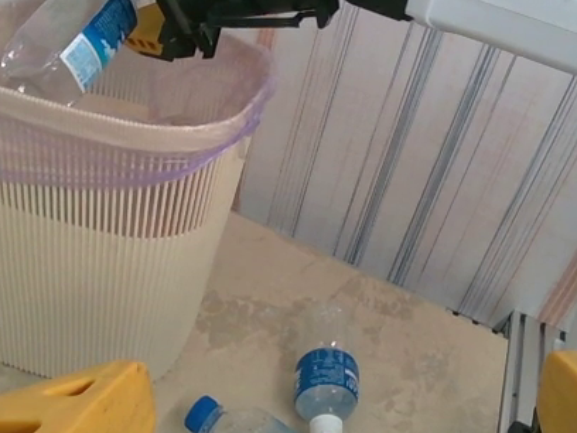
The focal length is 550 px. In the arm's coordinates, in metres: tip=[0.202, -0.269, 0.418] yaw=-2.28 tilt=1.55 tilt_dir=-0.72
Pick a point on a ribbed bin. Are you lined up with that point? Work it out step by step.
Ribbed bin: pixel (92, 212)
Going straight down, the gripper lands: below the picture
Offset right in the picture ~ -0.143 m
Offset up in the picture ~ 0.282 m
Picture right, in the arm's axes = (cos(yaw), sin(yaw)) = (cos(-2.28), sin(-2.28)) = (-0.651, -0.759)
Picture up, in the arm's axes = (-sin(yaw), cos(yaw)) = (0.759, -0.651)
Move = offset right * picture right + offset up * picture up = -0.143 * (-0.651, -0.759) + 0.282 * (0.759, -0.651) = (0.307, -0.075) m
Target = tip + move = (0.202, -0.269) + (0.307, -0.075) = (0.509, -0.344) m
Distance to move = sqrt(0.307**2 + (-0.075)**2) = 0.316 m
Lined up (within 0.02 m)? 0.316 >= 0.02, so no
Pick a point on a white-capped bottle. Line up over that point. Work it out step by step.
White-capped bottle: pixel (54, 57)
Going straight down, the gripper lands: below the picture
Offset right in the picture ~ -0.201 m
Offset up in the picture ~ 0.343 m
Picture right, in the arm's axes = (cos(yaw), sin(yaw)) = (cos(-2.28), sin(-2.28)) = (-0.651, -0.759)
Picture up, in the arm's axes = (-sin(yaw), cos(yaw)) = (0.759, -0.651)
Move = offset right * picture right + offset up * picture up = -0.201 * (-0.651, -0.759) + 0.343 * (0.759, -0.651) = (0.391, -0.071) m
Target = tip + move = (0.202, -0.269) + (0.391, -0.071) = (0.593, -0.340) m
Distance to move = sqrt(0.391**2 + (-0.071)**2) = 0.397 m
Lined up to begin with (within 0.02 m)? 0.397 >= 0.02, so no
